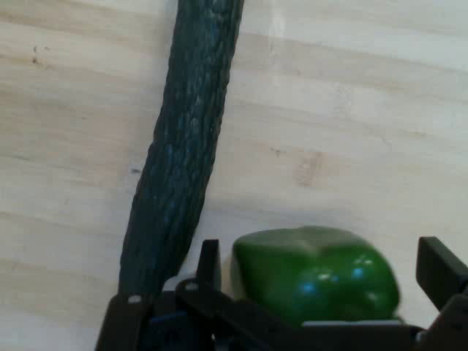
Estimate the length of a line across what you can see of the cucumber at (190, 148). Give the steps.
True size ≈ 3.2 cm
Edge pixels: (154, 140), (214, 154)
Size in the image = sqrt((214 - 154)^2 + (154 - 140)^2) = 62 px
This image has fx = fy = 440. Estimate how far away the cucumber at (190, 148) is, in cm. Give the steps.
Distance = focal length * true size / size in the image = 440 * 3.2 / 62 = 22.7 cm
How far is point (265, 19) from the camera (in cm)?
29.4
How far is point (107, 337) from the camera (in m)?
0.10
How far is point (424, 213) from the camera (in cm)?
25.2
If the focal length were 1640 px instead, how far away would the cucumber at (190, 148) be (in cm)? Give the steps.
Distance = focal length * true size / size in the image = 1640 * 3.2 / 62 = 84.6 cm
